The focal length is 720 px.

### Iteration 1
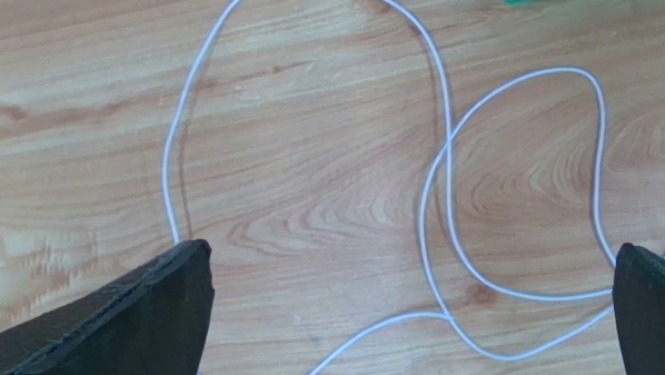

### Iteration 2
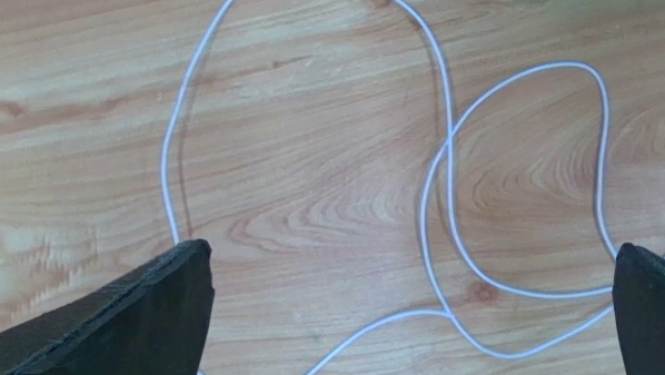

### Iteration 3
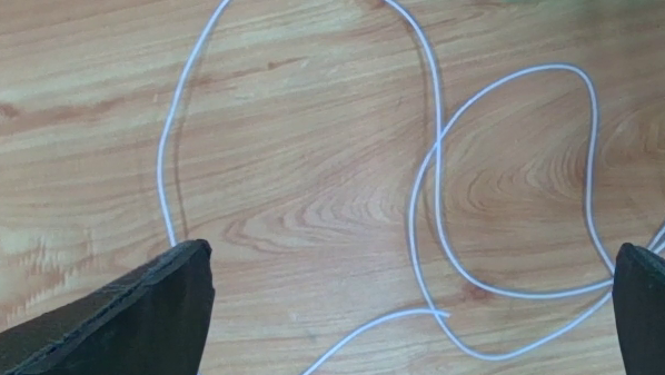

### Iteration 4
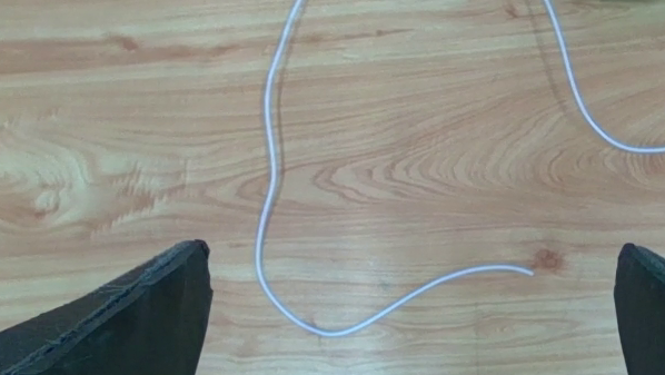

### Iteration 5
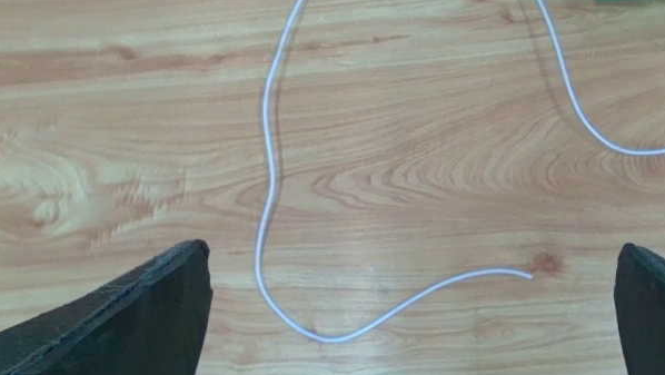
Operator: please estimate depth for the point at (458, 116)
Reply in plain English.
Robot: It's 0.400 metres away.
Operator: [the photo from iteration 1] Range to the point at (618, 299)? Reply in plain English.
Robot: Roughly 0.139 metres from the viewpoint.
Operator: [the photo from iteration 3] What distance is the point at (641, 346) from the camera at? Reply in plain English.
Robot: Close to 0.125 metres.
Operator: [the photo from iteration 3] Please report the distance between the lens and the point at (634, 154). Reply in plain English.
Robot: That's 0.348 metres.
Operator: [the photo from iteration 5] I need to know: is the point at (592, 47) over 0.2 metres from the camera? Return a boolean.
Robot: True
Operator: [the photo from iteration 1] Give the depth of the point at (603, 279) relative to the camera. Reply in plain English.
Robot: Roughly 0.351 metres from the viewpoint.
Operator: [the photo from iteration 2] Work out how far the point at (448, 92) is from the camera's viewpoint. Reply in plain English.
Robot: That's 0.361 metres.
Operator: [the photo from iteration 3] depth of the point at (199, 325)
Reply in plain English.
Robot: Somewhere near 0.144 metres.
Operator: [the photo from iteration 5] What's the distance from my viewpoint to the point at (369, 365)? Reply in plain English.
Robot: About 0.386 metres.
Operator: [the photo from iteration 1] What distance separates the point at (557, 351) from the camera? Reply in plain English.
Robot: The depth is 0.355 metres.
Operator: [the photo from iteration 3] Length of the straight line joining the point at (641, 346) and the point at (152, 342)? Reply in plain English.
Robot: About 0.084 metres, straight-line.
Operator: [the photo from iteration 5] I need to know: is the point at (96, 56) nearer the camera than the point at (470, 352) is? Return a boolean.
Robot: False
